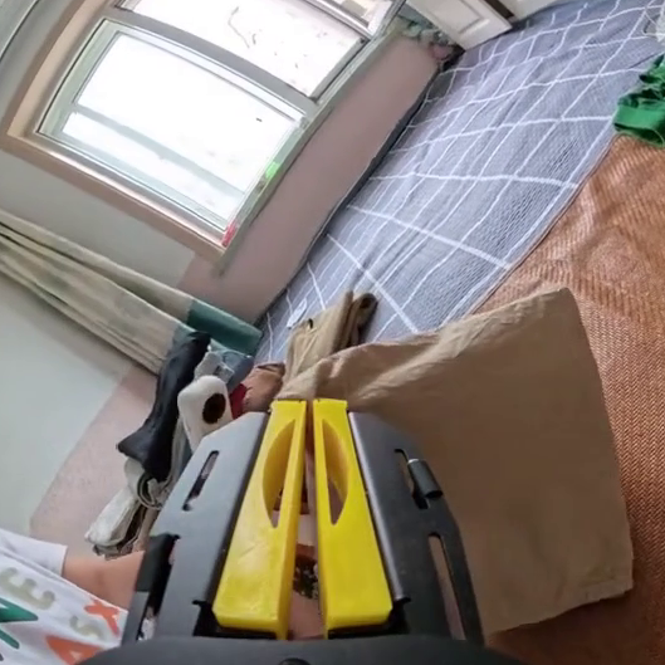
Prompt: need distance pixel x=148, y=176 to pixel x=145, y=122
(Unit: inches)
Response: 18.9 inches

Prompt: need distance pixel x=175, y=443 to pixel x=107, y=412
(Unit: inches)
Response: 60.6 inches

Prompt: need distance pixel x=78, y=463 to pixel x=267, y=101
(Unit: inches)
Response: 111.7 inches

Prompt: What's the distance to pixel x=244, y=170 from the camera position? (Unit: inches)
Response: 108.0 inches

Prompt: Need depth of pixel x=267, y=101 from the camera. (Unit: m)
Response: 2.560 metres

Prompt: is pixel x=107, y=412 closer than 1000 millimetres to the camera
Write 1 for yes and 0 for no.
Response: 0

